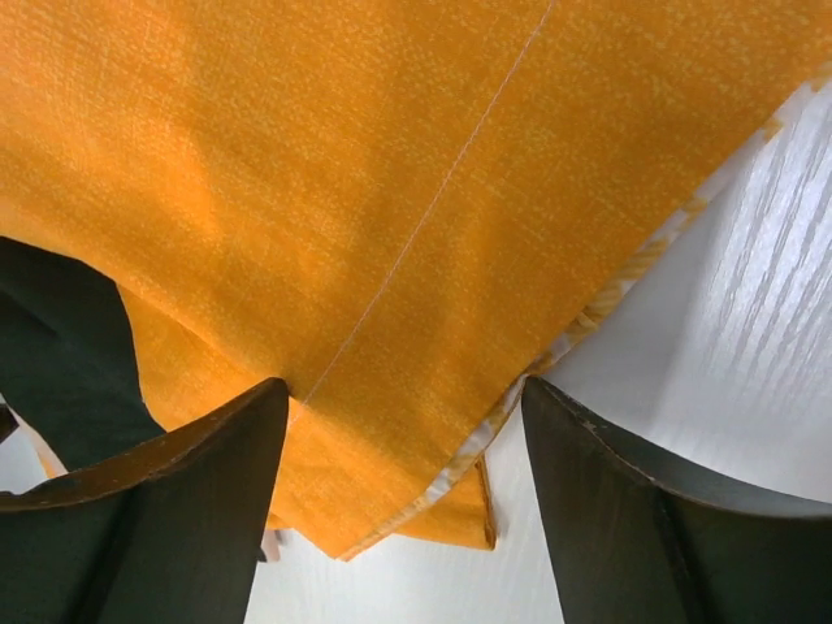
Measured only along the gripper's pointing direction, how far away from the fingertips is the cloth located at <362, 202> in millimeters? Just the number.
31
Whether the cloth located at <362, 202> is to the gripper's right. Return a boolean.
False
